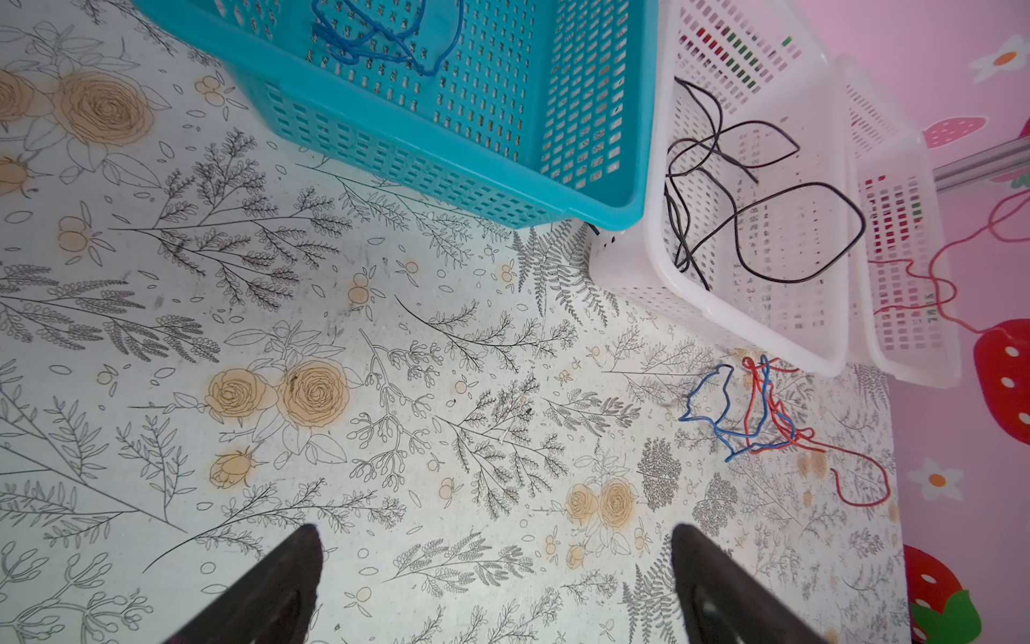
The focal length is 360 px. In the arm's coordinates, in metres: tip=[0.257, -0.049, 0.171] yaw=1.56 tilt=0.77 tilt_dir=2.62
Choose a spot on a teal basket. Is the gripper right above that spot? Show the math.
Teal basket: pixel (516, 135)
Going straight down, the gripper lands at: (388, 466)
Offset right in the picture: about 0.091 m
Offset up in the picture: about 0.254 m
Picture right, in the arm's axes = (cos(yaw), sin(yaw)) = (cos(1.56), sin(1.56)) = (0.011, 1.000)
Picture up, in the arm's axes = (-sin(yaw), cos(yaw)) = (-1.000, 0.011)
Move = offset right * picture right + offset up * picture up = 0.091 * (0.011, 1.000) + 0.254 * (-1.000, 0.011) = (-0.253, 0.094) m
Goal = tip + move = (0.257, -0.049) + (-0.253, 0.094) = (0.004, 0.045) m
Length of the move = sqrt((-0.253)^2 + 0.094^2) = 0.270 m
Lined up (within 0.02 m)? 0.270 >= 0.02, so no
